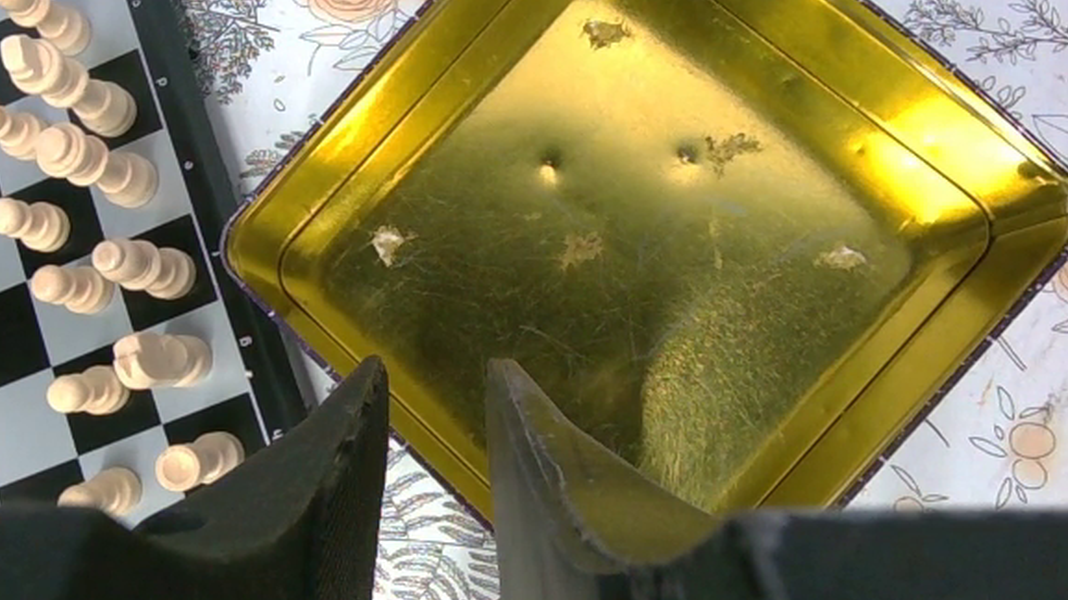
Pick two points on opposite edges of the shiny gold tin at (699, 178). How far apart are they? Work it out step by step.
Actual span ≈ 17.0 cm
Opposite edges: (436, 468), (861, 2)
Apparent span = √((861 − 436)² + (468 − 2)²) = 631 px
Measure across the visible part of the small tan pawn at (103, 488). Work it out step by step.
Actual span ≈ 1.9 cm
Opposite edges: (78, 483), (139, 495)
Apparent span = √((139 − 78)² + (495 − 483)²) = 62 px
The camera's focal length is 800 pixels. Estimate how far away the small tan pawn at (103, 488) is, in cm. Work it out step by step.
Depth = focal length × actual span ÷ apparent span = 800 × 1.9 ÷ 62 = 24.5 cm
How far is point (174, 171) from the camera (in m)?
0.27
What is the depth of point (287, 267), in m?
0.26
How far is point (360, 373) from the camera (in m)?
0.13
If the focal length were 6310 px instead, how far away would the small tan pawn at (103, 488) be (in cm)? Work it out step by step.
Depth = focal length × actual span ÷ apparent span = 6310 × 1.9 ÷ 62 = 193.4 cm
